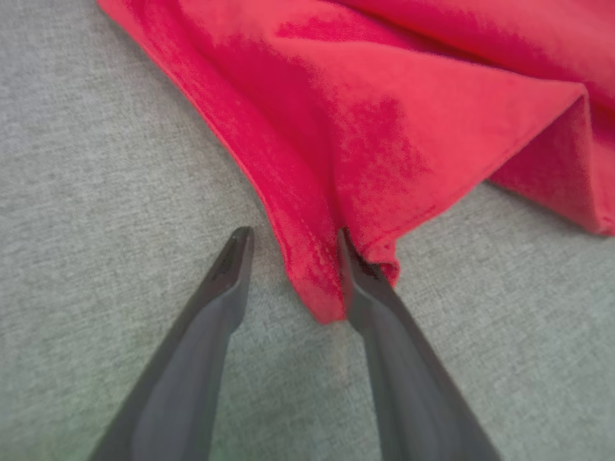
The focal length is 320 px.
additional distance the spot at <612, 444> beyond the spot at <364, 404> (mm): 20
measured depth of the spot at <56, 187> (mm): 82
distance camera to the spot at <451, 232> (mm): 109
camera range to the spot at <68, 118> (mm): 88
